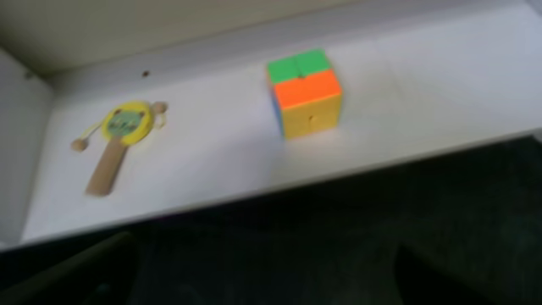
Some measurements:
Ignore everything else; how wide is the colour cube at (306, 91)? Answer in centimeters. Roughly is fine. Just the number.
5

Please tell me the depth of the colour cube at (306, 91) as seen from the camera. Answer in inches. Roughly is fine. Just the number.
9

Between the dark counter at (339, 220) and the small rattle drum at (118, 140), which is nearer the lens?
small rattle drum

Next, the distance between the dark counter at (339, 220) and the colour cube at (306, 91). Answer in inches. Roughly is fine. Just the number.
6

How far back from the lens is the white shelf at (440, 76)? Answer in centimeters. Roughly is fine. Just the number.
28

